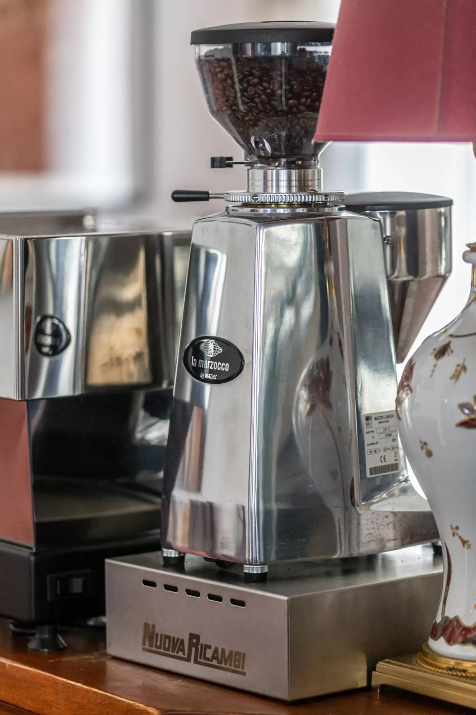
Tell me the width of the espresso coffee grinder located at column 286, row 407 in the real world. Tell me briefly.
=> 0.6 feet wide.
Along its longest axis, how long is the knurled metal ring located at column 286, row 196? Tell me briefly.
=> 0.3 feet or so.
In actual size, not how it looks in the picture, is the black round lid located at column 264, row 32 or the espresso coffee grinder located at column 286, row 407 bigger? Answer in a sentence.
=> I'd go with the espresso coffee grinder.
